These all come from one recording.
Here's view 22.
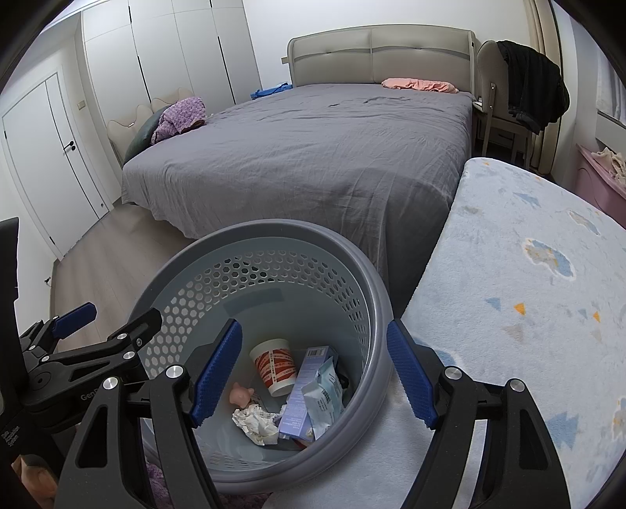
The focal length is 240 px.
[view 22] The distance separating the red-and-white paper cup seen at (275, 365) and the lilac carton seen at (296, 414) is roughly 87 mm.
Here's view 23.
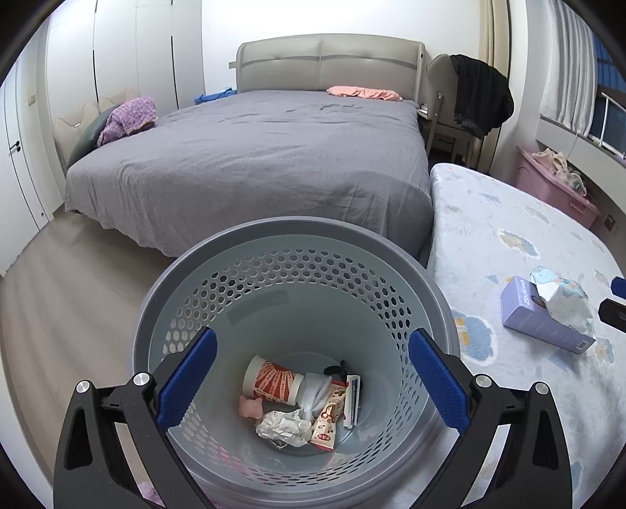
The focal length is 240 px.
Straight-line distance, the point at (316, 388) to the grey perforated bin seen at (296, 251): 223 mm.
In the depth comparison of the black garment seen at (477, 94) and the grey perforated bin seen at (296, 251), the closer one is the grey perforated bin.
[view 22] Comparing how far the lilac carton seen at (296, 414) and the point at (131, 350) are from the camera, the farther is the lilac carton seen at (296, 414).
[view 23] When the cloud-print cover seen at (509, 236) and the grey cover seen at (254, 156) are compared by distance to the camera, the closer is the cloud-print cover.
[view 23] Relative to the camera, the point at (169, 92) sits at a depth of 1803 mm.
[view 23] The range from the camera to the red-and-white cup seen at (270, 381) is 319 mm.
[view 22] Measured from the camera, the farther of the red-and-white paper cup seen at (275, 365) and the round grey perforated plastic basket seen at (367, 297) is the red-and-white paper cup.
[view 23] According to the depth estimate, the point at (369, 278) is 255 mm from the camera.
